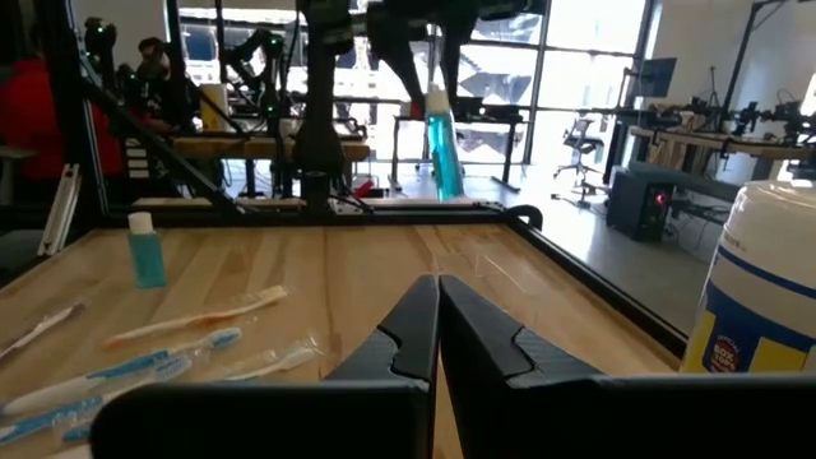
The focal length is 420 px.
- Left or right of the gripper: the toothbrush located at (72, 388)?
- left
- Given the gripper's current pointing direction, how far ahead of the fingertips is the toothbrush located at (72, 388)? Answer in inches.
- 6.3 inches
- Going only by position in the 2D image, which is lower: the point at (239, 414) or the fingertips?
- the point at (239, 414)
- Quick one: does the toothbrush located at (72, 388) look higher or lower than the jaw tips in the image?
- lower
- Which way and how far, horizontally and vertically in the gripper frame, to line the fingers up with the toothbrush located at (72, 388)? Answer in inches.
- left: 10.8 inches and down: 7.0 inches
